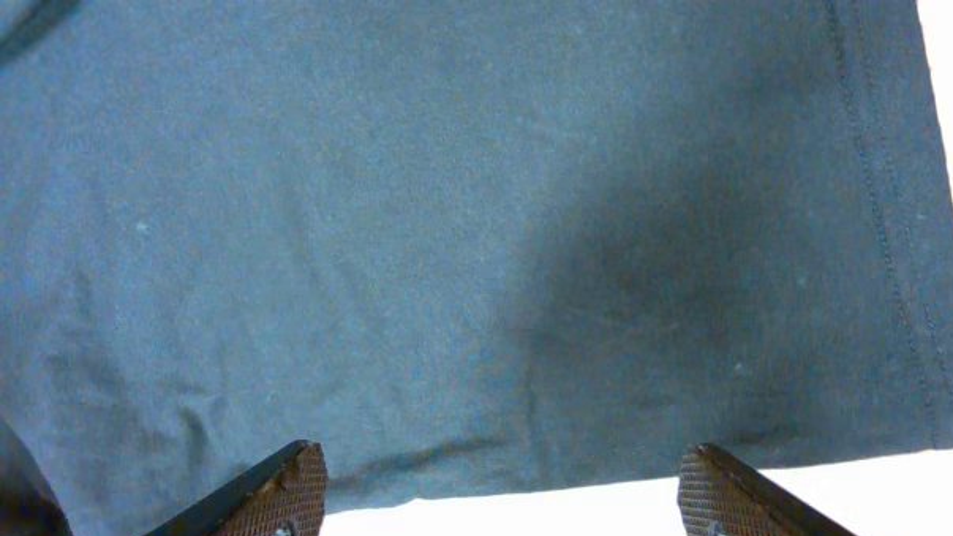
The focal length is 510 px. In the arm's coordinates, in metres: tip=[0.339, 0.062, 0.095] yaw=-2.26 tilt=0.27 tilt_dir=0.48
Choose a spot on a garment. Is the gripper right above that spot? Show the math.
Garment: at (508, 244)
Going straight down, the gripper lands at: (570, 291)
Gap right in the picture ≈ -0.023 m
Gap up in the picture ≈ 0.016 m
Picture right, in the arm's axes = (cos(yaw), sin(yaw)) = (cos(-2.26), sin(-2.26)) = (-0.636, -0.772)
Picture up, in the arm's axes = (-sin(yaw), cos(yaw)) = (0.772, -0.636)
Move = gap right * picture right + gap up * picture up = -0.023 * (-0.636, -0.772) + 0.016 * (0.772, -0.636) = (0.027, 0.008) m
New position = tip + move = (0.339, 0.062) + (0.027, 0.008) = (0.366, 0.070) m
Distance to move = sqrt(0.027^2 + 0.008^2) = 0.028 m
Lined up (within 0.02 m)? 0.028 >= 0.02, so no
